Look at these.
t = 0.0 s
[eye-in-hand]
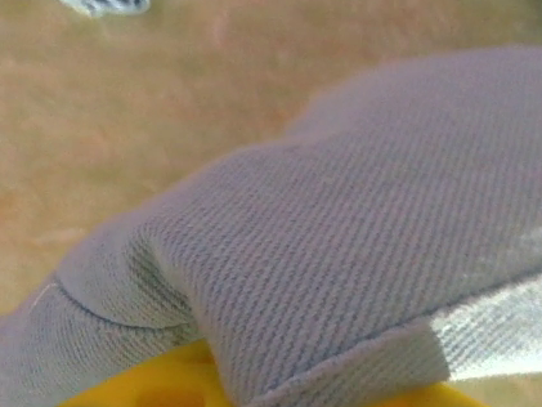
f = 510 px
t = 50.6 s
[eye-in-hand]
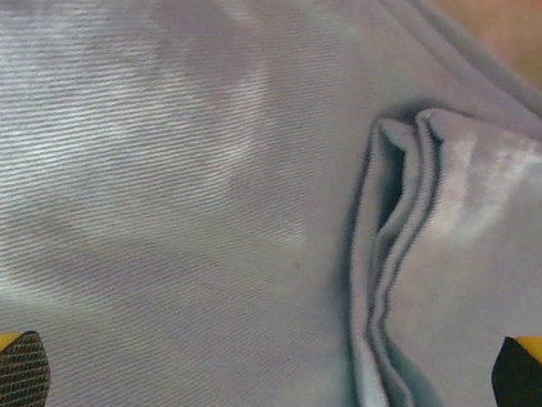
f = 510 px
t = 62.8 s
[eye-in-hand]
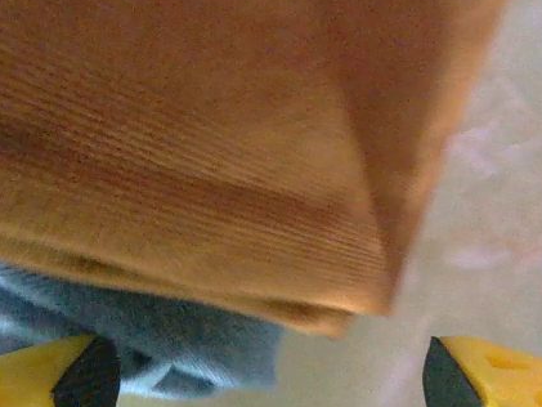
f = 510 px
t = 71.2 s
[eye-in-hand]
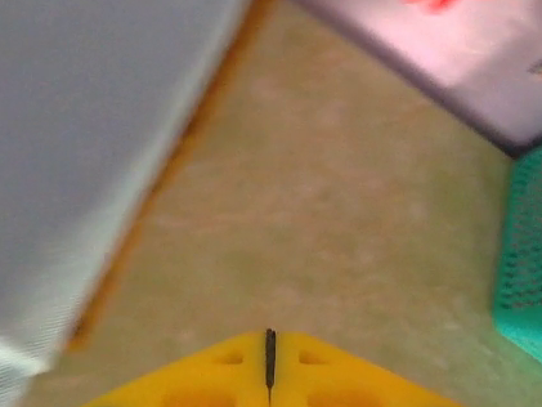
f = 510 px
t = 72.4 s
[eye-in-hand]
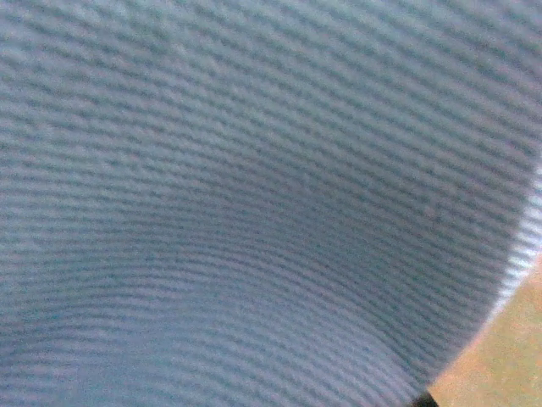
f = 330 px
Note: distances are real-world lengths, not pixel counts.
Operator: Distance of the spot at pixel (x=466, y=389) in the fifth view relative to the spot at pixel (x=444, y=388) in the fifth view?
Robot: I get 0.8 in.
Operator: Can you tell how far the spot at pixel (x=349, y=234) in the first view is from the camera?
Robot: About 3.0 in.
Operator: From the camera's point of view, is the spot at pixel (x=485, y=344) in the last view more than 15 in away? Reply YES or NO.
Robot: NO
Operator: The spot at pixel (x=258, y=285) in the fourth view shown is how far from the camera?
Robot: Depth: 13.5 in.
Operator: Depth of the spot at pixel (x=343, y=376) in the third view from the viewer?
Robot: It's about 5.9 in away.
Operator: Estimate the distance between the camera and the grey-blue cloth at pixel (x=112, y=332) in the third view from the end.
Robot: 3.5 in from the camera.
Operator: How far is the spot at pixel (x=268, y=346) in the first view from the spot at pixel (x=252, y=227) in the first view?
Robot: It's about 0.8 in.
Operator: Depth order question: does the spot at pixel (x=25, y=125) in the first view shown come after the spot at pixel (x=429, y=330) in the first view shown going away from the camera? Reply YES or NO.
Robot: YES
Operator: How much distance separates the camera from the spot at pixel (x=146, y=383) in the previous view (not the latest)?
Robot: It's roughly 2.8 in from the lens.
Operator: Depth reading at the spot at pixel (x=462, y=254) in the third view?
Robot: Approximately 6.7 in.
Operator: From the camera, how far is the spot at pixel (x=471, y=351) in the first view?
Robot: It's roughly 2.8 in from the lens.
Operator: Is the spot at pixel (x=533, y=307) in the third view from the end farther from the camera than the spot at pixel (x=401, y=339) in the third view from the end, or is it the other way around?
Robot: I'd go with the spot at pixel (x=533, y=307) in the third view from the end.
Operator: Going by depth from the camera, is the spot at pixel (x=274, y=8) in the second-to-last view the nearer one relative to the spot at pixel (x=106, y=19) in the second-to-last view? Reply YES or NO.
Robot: NO
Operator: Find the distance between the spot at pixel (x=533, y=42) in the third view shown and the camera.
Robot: 7.2 in, roughly.
